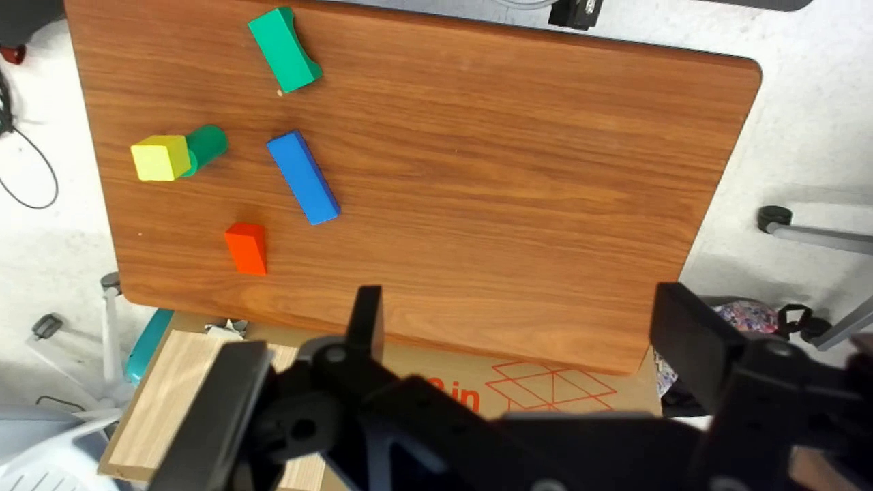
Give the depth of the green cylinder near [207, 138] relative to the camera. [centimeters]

The green cylinder near [207, 138] sits about 45.3 cm away.

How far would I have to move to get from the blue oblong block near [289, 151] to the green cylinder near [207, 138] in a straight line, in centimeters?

It's about 7.3 cm.

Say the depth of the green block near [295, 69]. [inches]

It's roughly 16.1 in from the lens.

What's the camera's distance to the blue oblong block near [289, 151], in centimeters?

That's 46.2 cm.

